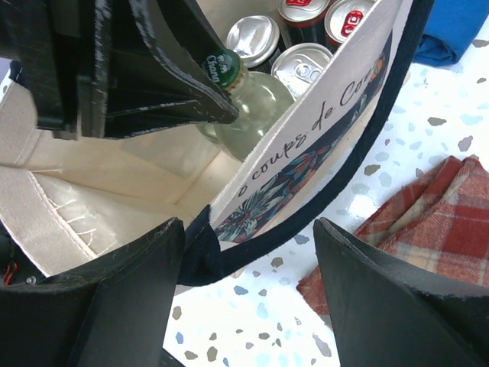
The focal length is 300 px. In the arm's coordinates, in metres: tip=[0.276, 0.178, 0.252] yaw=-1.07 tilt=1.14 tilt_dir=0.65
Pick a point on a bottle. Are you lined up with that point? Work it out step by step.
Bottle: pixel (260, 97)
Going straight down, the gripper lands at: (308, 247)
Offset right in the image ≈ 0.001 m
Offset up in the image ≈ 0.081 m
Image right, in the arm's axes = (cos(yaw), sin(yaw)) = (cos(-1.07), sin(-1.07)) = (0.480, -0.877)
Image up, in the arm's axes = (-sin(yaw), cos(yaw)) = (0.877, 0.480)
Move = offset right × image right + offset up × image up = 0.001 × (0.480, -0.877) + 0.081 × (0.877, 0.480) = (0.072, 0.038) m
Target = tip + move = (0.276, 0.178) + (0.072, 0.038) = (0.348, 0.216) m
Length of the move = √(0.072² + 0.038²) = 0.081 m
Lined up (within 0.02 m)? 0.081 ≥ 0.02, so no
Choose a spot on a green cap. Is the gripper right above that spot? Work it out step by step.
Green cap: pixel (221, 65)
Going straight down, the gripper lands at: (308, 247)
Offset right in the image ≈ -0.013 m
Offset up in the image ≈ 0.087 m
Image right, in the arm's axes = (cos(yaw), sin(yaw)) = (cos(-1.07), sin(-1.07)) = (0.480, -0.877)
Image up, in the arm's axes = (-sin(yaw), cos(yaw)) = (0.877, 0.480)
Move = offset right × image right + offset up × image up = -0.013 × (0.480, -0.877) + 0.087 × (0.877, 0.480) = (0.070, 0.053) m
Target = tip + move = (0.276, 0.178) + (0.070, 0.053) = (0.346, 0.231) m
Length of the move = √(0.070² + 0.053²) = 0.088 m
Lined up (within 0.02 m)? 0.088 ≥ 0.02, so no
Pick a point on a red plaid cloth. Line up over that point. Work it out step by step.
Red plaid cloth: pixel (433, 225)
Going straight down, the gripper lands at: (308, 247)
Offset right in the image ≈ 0.127 m
Offset up in the image ≈ 0.016 m
Image right, in the arm's axes = (cos(yaw), sin(yaw)) = (cos(-1.07), sin(-1.07)) = (0.480, -0.877)
Image up, in the arm's axes = (-sin(yaw), cos(yaw)) = (0.877, 0.480)
Move = offset right × image right + offset up × image up = 0.127 × (0.480, -0.877) + 0.016 × (0.877, 0.480) = (0.075, -0.104) m
Target = tip + move = (0.276, 0.178) + (0.075, -0.104) = (0.351, 0.074) m
Length of the move = √(0.075² + (-0.104)²) = 0.128 m
Lined up already (within 0.02 m)? 0.128 ≥ 0.02, so no
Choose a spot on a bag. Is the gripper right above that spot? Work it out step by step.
Bag: pixel (79, 199)
Going straight down, the gripper lands at: (308, 247)
Offset right in the image ≈ -0.141 m
Offset up in the image ≈ 0.026 m
Image right, in the arm's axes = (cos(yaw), sin(yaw)) = (cos(-1.07), sin(-1.07)) = (0.480, -0.877)
Image up, in the arm's axes = (-sin(yaw), cos(yaw)) = (0.877, 0.480)
Move = offset right × image right + offset up × image up = -0.141 × (0.480, -0.877) + 0.026 × (0.877, 0.480) = (-0.045, 0.136) m
Target = tip + move = (0.276, 0.178) + (-0.045, 0.136) = (0.231, 0.314) m
Length of the move = √((-0.045)² + 0.136²) = 0.143 m
Lined up (within 0.02 m)? 0.143 ≥ 0.02, so no
